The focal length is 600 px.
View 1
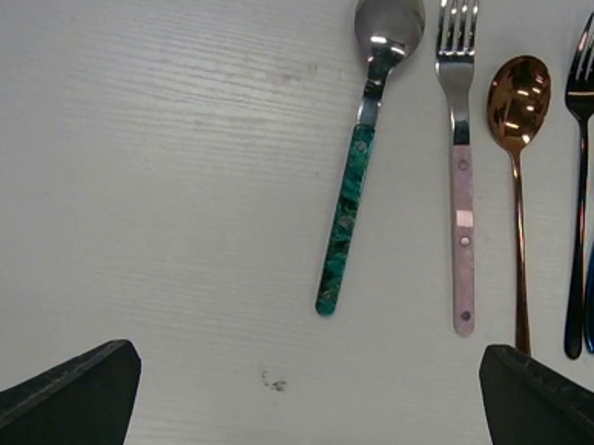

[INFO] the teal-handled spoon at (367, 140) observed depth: 36 centimeters
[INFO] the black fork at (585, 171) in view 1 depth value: 37 centimeters
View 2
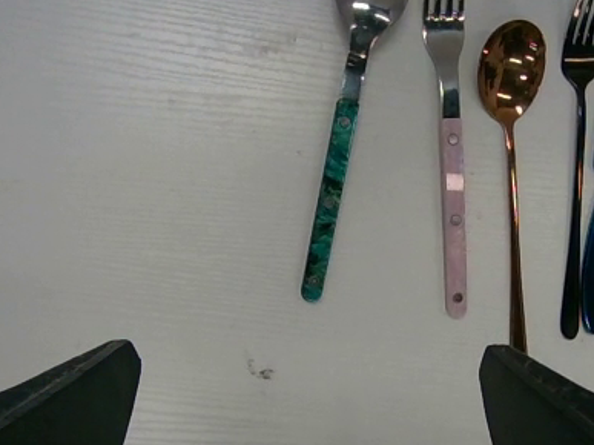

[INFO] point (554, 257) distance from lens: 35 centimeters
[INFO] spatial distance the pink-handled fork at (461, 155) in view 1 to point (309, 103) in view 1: 10 centimeters
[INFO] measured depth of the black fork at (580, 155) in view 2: 35 centimeters
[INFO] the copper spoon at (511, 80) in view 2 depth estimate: 33 centimeters
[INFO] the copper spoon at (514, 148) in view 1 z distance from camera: 37 centimeters
